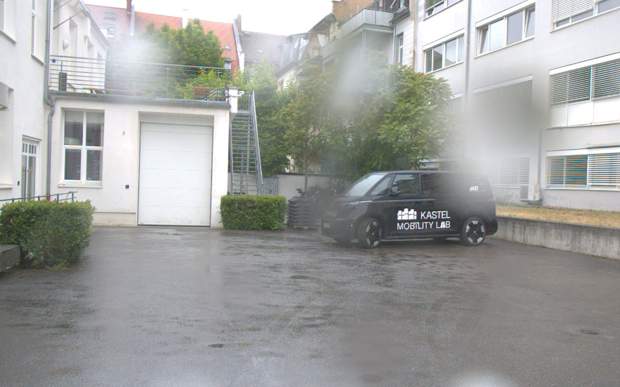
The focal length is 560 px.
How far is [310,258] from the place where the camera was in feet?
35.2

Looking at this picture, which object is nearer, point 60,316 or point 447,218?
point 60,316

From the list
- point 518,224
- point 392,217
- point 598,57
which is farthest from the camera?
point 598,57

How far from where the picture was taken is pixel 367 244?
1379 cm

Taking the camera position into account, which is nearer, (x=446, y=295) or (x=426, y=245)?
(x=446, y=295)

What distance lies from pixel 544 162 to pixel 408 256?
1326 cm

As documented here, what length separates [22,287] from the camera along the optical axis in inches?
336

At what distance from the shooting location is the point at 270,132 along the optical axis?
29625 millimetres

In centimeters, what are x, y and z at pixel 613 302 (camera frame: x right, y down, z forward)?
(411, 141, 760)

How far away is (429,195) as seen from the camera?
14340 millimetres

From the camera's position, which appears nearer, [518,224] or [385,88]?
[518,224]

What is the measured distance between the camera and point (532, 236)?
15.1 metres

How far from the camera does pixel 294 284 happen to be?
7.94 meters

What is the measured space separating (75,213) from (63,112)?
10679 millimetres

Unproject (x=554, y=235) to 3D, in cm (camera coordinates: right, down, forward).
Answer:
(625, 102, 1434)

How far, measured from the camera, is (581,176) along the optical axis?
23895 mm

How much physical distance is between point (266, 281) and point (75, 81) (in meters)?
17.9

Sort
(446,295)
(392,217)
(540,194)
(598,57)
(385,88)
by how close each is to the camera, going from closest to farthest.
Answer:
1. (446,295)
2. (392,217)
3. (598,57)
4. (540,194)
5. (385,88)

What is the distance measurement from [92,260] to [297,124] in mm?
19357

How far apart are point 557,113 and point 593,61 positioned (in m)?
2.49

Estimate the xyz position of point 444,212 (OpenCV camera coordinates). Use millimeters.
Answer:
(3411, 462, 14302)

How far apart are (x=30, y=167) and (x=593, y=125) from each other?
1903cm

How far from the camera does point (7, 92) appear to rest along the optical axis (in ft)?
42.7
